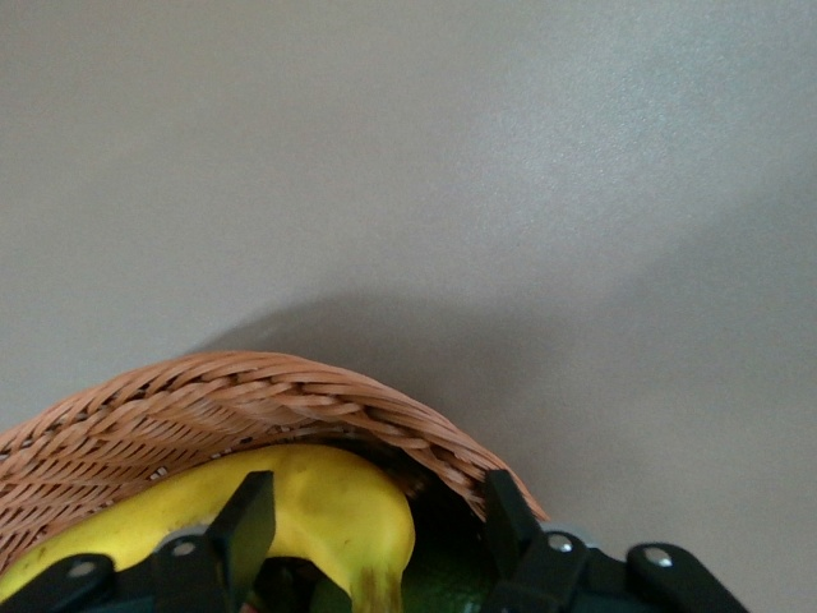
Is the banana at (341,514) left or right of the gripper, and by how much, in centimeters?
From here, 1 cm left.
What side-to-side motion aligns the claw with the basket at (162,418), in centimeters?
It comes to 8 cm left.
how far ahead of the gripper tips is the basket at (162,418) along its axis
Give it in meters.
0.03 m more.
